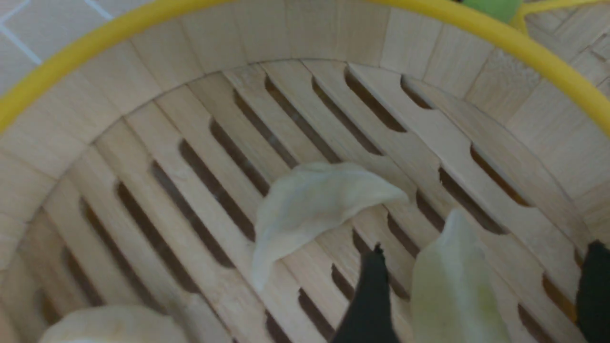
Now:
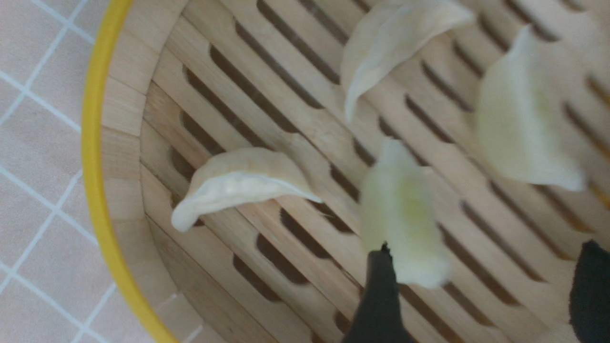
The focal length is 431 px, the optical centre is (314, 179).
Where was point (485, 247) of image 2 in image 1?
out of view
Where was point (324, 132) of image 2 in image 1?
[228, 298]
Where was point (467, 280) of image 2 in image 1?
out of view
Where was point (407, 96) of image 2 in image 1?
[334, 268]
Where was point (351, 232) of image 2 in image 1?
out of view
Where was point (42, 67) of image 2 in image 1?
out of view
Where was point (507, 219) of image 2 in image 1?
out of view
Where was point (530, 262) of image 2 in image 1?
out of view
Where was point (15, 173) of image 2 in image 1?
out of view
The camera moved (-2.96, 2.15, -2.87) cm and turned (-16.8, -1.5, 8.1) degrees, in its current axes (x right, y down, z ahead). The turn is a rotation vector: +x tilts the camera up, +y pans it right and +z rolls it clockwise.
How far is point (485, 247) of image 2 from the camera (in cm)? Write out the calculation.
In image 1: out of view, so can't triangulate
Depth ≈ 19.9 cm
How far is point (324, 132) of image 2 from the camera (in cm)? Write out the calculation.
In image 1: (228, 298)
Lens distortion: small
With the camera's turn undone = (228, 298) rotated by (16.8, 1.5, -8.1) degrees = (251, 178)
Shift in x = 251 - 324 = -73 px
Pixels from centre = 251 - 314 = -63 px
Depth = (focal length × move right - pixels from centre × move ahead) / shift = (431 × (-2.96) - (-63) × (-2.87)) / (-73) = (-1275.76 - 180.81) / (-73) = -1456.57 / (-73) = 20.0 cm
